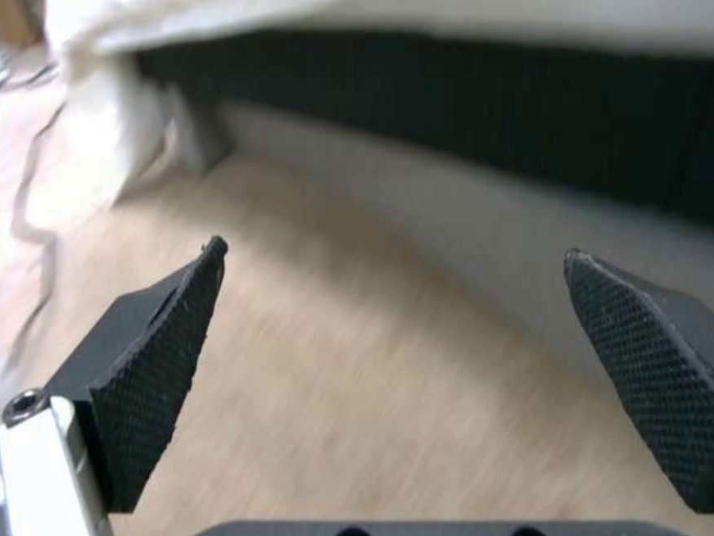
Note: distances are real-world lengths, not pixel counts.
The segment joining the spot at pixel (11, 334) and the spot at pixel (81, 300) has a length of 4.4 inches.
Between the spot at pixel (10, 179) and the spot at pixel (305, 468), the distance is 45.6 inches.
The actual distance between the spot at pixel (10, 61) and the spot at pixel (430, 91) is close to 90.6 inches.
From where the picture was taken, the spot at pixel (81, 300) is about 29.4 inches away.
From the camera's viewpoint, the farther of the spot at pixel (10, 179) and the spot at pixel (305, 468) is the spot at pixel (10, 179).
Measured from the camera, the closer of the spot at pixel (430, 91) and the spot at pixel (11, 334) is the spot at pixel (430, 91).
